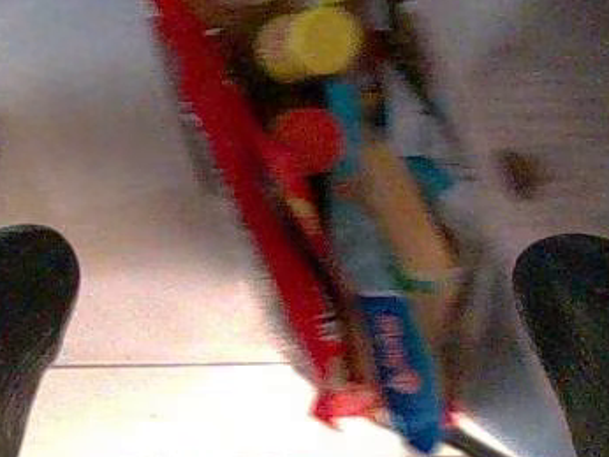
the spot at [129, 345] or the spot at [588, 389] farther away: the spot at [129, 345]
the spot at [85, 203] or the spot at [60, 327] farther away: the spot at [85, 203]
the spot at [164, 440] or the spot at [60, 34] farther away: the spot at [164, 440]
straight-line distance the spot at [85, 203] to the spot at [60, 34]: 6 inches
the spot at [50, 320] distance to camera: 3 inches
